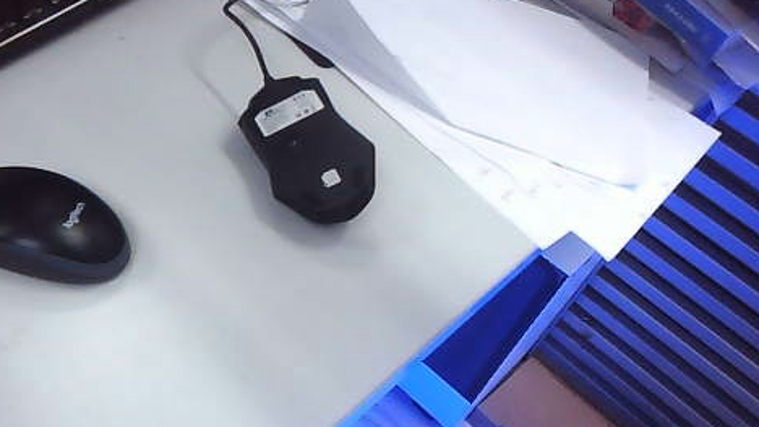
**Wider than 30 mm? I mean the upside-down mouse at (308, 146). Answer yes or no.**
Yes.

**When you look at this picture and think about how far things are from the camera, which would you say is nearer, the upside-down mouse at (308, 146) or the grey mouse at (28, 223)?**
The grey mouse.

